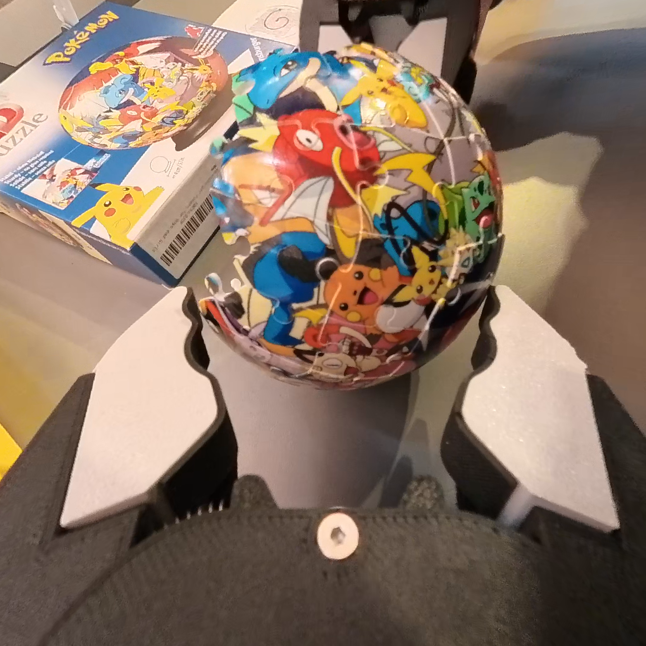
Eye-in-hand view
Question: Please report the distance between the lens and the puzzle ball at <355, 218>.
Answer: 0.084 m

Question: What's farther from the viewpoint: point <642, 364> or point <177, 103>?
Answer: point <177, 103>

Question: What is the direct line distance between point <62, 118> and the puzzle ball at <355, 218>?
Answer: 0.261 m

